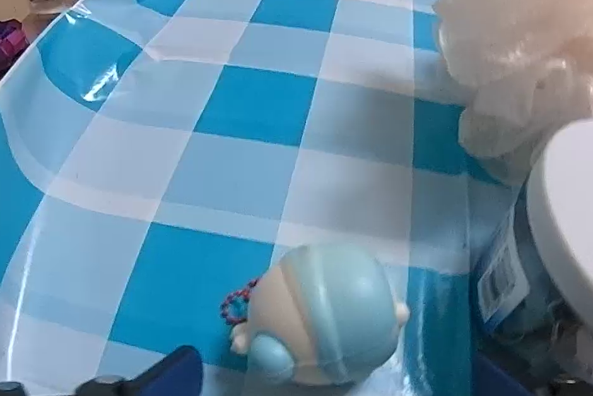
From where the picture was taken, the blue squishy toy @ (325, 319) is about 5.2 in away.
The real width of the blue squishy toy @ (325, 319) is roughly 1.8 in.
